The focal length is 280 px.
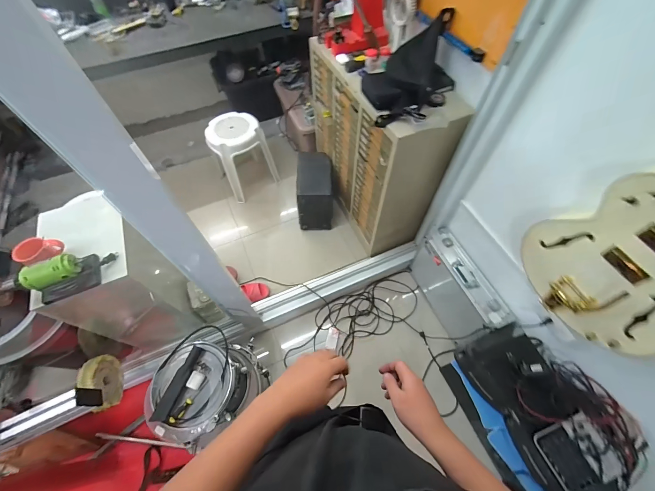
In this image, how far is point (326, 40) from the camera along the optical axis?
1.247m

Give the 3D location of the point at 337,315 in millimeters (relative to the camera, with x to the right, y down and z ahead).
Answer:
(59, 396, 1600)

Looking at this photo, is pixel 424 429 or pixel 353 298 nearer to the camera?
pixel 424 429

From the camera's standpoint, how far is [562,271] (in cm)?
81.3

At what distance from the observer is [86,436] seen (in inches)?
49.16

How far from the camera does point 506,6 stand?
0.911m

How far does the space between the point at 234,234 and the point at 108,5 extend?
5.055 feet

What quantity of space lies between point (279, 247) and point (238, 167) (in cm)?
76.8

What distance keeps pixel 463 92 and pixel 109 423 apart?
211.5 centimetres

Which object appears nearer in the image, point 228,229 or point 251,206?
point 228,229

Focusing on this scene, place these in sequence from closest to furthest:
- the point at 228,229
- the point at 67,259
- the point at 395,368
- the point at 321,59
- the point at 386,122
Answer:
the point at 395,368 → the point at 67,259 → the point at 386,122 → the point at 321,59 → the point at 228,229

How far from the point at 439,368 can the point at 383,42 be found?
1.595 meters

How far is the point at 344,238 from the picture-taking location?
6.445ft

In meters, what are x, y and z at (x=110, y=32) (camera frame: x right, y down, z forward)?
(-1.224, -1.206, 1.597)

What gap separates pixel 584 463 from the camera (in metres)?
0.843

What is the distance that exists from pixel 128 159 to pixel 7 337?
0.737 metres

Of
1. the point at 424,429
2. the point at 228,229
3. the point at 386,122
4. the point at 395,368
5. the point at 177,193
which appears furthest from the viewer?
the point at 177,193

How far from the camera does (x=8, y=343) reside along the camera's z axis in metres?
0.890

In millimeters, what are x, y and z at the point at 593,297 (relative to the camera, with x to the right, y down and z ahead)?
(707, 139, 749)

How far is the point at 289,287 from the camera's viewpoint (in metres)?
1.600

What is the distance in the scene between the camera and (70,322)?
3.449ft

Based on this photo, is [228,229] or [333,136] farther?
[228,229]

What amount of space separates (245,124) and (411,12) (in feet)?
3.526
